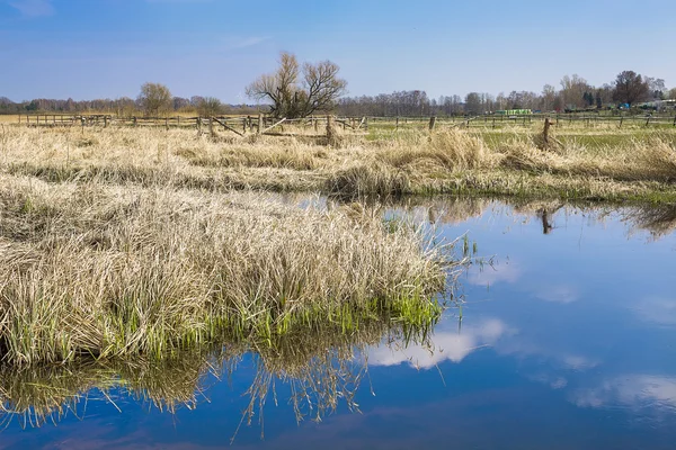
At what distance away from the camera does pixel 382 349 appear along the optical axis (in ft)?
19.9

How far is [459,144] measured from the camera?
679 inches

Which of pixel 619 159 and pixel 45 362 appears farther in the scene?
pixel 619 159

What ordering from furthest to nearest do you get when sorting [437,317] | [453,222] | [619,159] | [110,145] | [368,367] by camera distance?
[110,145] > [619,159] > [453,222] > [437,317] > [368,367]

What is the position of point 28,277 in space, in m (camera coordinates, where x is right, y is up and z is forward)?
(-2.70, -0.46, 5.80)

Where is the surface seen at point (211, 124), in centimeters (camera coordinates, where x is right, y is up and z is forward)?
(-511, 407, 2681)

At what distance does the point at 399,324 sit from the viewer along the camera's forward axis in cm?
655

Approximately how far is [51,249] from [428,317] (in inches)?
147

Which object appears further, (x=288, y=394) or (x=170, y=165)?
(x=170, y=165)

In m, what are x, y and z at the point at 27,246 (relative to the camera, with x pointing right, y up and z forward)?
(-3.09, -0.22, 6.63)

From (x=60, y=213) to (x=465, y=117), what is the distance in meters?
53.8

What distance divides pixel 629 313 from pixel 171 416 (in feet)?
15.9

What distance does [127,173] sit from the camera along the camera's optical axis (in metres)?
14.2

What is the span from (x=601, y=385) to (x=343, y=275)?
2549 mm

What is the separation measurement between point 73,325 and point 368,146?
16101 mm

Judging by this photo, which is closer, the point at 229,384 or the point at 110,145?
the point at 229,384

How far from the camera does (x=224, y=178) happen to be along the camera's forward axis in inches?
628

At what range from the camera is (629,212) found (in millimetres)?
12867

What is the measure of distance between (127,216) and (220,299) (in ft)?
7.30

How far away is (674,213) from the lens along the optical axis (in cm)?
1255

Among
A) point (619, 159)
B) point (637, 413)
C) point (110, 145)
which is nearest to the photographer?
point (637, 413)

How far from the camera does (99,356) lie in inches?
214

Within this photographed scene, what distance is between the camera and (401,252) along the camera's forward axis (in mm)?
7094
